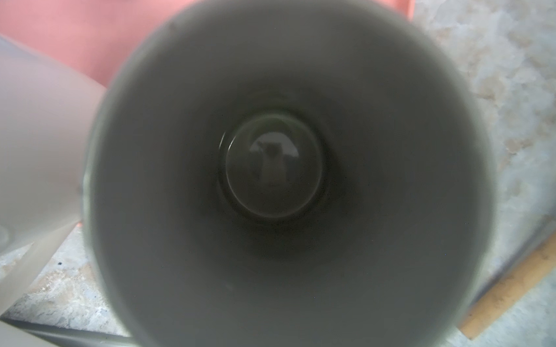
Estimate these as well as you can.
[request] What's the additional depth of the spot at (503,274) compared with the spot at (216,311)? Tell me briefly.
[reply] Around 0.108 m deeper.
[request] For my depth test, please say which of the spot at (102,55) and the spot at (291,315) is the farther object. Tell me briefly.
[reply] I think the spot at (102,55).
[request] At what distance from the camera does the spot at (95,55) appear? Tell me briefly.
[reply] Roughly 0.148 m from the viewpoint.
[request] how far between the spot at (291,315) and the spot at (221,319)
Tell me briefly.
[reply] I get 0.021 m.
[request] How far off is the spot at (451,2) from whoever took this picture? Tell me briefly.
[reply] 0.153 m, roughly.
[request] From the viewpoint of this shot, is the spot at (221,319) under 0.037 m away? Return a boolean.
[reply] false
